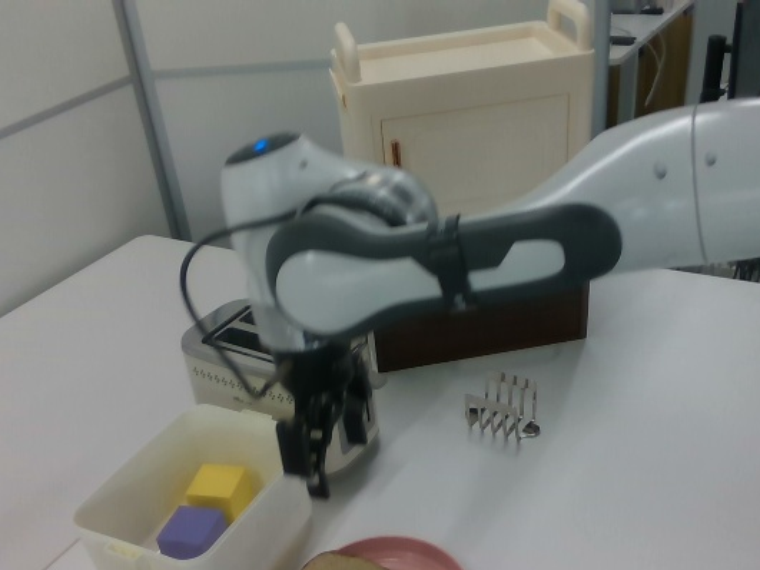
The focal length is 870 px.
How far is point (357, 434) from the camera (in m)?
0.920
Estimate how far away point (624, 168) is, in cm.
57.6
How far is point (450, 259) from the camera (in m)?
0.594
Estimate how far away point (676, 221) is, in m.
0.575
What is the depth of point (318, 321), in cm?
63.2
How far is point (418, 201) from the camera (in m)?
0.700
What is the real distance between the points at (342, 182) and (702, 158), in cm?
27.3
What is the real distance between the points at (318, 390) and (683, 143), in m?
0.387
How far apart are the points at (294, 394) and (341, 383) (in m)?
0.045
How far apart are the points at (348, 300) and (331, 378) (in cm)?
19.4
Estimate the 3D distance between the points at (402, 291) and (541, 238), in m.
0.104
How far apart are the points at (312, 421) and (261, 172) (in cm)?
24.3
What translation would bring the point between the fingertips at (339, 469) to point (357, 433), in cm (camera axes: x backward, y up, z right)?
-2.4, 3.4, 1.7
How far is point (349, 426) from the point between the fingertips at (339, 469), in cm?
4.8
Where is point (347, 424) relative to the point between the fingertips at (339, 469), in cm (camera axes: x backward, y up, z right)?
-2.3, 4.3, 0.6
